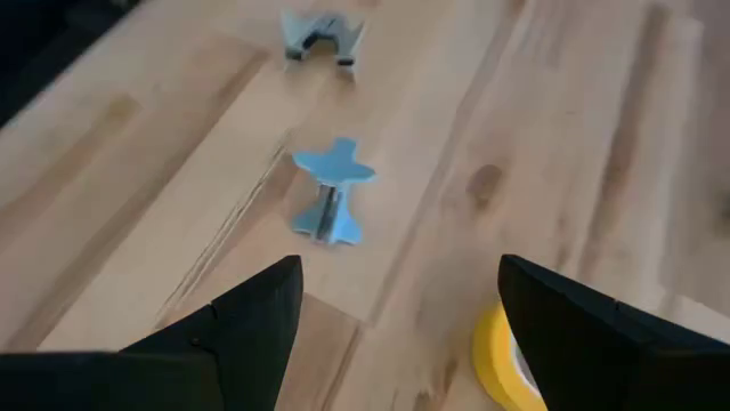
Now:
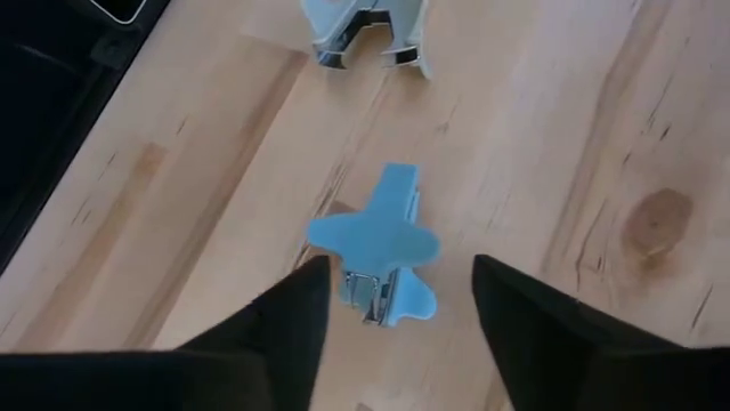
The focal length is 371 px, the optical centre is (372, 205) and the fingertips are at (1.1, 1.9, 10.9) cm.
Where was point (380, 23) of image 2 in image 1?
[328, 40]
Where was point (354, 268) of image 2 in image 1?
[323, 180]
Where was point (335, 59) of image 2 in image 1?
[299, 56]
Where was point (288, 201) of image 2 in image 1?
[248, 150]
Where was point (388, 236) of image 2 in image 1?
[344, 165]
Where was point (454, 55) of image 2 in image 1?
[373, 72]
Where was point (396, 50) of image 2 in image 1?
[341, 57]
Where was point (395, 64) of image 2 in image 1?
[337, 67]
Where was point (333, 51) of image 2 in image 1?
[300, 49]
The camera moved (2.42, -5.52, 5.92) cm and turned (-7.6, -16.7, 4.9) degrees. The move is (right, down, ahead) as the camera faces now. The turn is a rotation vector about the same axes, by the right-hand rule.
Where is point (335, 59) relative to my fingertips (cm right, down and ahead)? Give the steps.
Match in image 1: (299, 56)
Lens distortion: small
Without the rotation = (299, 56) rotated by (7.6, 16.7, -4.9) degrees = (392, 1)
Parallax in y = 1 − 59 = -58 px
Pixels from centre = 1 − 205 = -204 px
Depth = (focal length × move down − pixels from centre × move ahead) / parallax = (371 × (-5.52) − (-204) × 5.92) / (-58) = (-2047.92 − (-1207.68)) / (-58) = -840.24 / (-58) = 14.5 cm
Right of the camera = (x − centre x) × depth / focal length = (335 − 372) × 14.5 / 371 = -1.4 cm
Down from the camera = (y − centre y) × depth / focal length = (59 − 205) × 14.5 / 371 = -5.7 cm
From the fingertips = (right, down, depth) − fingertips = (-1.4, -5.7, 14.5) − (1.1, 1.9, 10.9) = (-2.5, -7.6, 3.6) cm
Between the fingers? no
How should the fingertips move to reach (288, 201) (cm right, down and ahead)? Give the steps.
Match in image 1: (248, 150)
Lens distortion: small
Without the rotation = (248, 150) rotated by (7.6, 16.7, -4.9) degrees = (353, 109)
Parallax in y = 109 − 201 = -92 px
Pixels from centre = 109 − 205 = -96 px
Depth = (focal length × move down − pixels from centre × move ahead) / parallax = (371 × (-5.52) − (-96) × 5.92) / (-92) = (-2047.92 − (-568.32)) / (-92) = -1479.6 / (-92) = 16.1 cm
Right of the camera = (x − centre x) × depth / focal length = (288 − 372) × 16.1 / 371 = -3.6 cm
Down from the camera = (y − centre y) × depth / focal length = (201 − 205) × 16.1 / 371 = -0.2 cm
From the fingertips = (right, down, depth) − fingertips = (-3.6, -0.2, 16.1) − (1.1, 1.9, 10.9) = (-4.7, -2.1, 5.2) cm
Between the fingers? no
